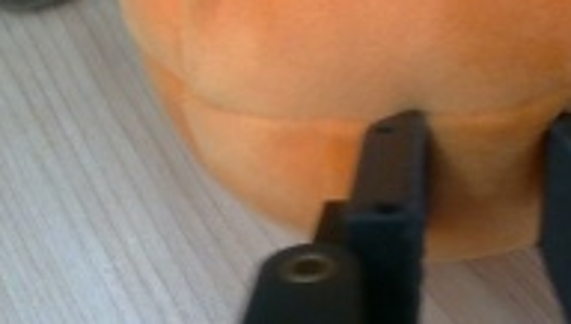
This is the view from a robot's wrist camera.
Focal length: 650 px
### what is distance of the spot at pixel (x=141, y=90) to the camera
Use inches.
8.0in

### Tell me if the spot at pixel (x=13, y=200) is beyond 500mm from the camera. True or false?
false

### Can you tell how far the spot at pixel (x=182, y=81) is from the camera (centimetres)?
10.4cm

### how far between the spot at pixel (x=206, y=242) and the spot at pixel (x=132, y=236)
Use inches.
0.8in

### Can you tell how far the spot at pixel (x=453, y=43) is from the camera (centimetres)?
8.5cm

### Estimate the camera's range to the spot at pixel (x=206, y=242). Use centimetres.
17.9cm

